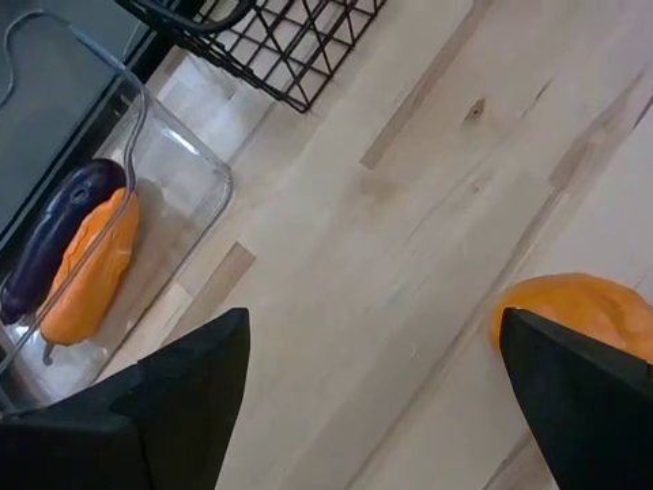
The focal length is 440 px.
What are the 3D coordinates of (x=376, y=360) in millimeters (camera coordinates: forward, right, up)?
(266, 30, -70)

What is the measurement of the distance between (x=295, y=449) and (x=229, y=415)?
0.199m

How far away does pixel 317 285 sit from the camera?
293mm

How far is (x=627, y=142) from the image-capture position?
0.804 ft

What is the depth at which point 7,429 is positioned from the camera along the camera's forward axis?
0.129 ft

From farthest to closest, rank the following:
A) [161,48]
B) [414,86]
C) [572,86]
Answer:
[161,48] → [414,86] → [572,86]

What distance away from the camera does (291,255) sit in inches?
12.04

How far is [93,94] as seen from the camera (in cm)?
40.6

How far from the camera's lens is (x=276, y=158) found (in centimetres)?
33.2

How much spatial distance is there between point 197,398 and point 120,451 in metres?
0.022

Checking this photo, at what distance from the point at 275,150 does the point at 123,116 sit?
0.170 m

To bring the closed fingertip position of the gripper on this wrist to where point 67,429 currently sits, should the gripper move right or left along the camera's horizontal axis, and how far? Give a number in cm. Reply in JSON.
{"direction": "left", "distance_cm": 4.0}

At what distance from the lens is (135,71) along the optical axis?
15.76 inches

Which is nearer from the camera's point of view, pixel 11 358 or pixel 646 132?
pixel 646 132

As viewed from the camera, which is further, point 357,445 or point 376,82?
point 376,82

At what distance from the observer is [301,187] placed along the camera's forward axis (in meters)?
0.317

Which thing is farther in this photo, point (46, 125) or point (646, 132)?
point (46, 125)

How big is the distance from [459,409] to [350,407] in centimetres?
6.4

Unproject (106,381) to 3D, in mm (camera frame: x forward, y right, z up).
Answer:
(69, -34, -21)

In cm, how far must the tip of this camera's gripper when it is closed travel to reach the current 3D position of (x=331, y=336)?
17.6

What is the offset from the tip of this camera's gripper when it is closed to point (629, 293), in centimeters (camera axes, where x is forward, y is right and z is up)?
(8.1, 12.1, -0.1)

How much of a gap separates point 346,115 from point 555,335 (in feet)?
0.853

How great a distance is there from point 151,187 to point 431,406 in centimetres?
27.7

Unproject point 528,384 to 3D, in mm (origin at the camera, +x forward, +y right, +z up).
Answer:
(92, 43, -30)

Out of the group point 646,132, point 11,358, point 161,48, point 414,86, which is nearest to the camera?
point 646,132

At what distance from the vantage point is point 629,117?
0.248 m

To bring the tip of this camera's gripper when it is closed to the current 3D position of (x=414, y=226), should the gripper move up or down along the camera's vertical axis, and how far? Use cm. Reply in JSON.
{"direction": "up", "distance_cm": 3.2}
